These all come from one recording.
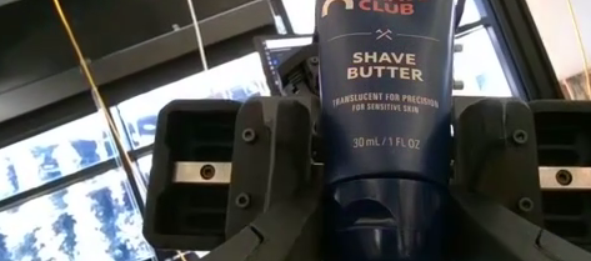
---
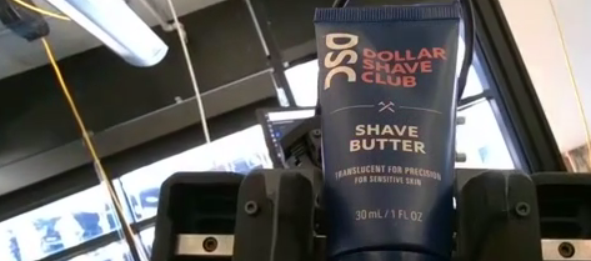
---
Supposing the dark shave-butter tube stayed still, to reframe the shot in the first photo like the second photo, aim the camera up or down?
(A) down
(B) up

B

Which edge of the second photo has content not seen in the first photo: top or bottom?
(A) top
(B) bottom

A

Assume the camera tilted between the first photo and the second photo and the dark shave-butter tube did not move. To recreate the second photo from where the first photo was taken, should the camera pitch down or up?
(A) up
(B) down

A

